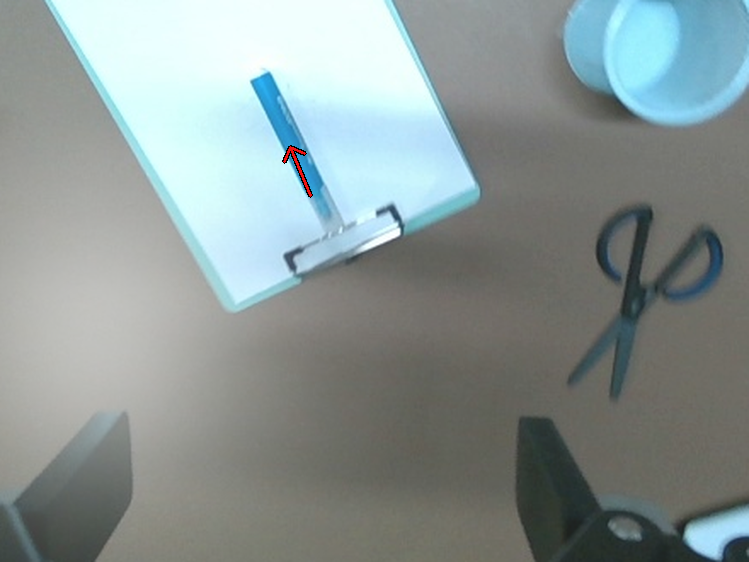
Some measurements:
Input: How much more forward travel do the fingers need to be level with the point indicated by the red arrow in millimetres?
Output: 323 mm
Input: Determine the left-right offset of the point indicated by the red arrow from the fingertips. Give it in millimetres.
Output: left 46 mm
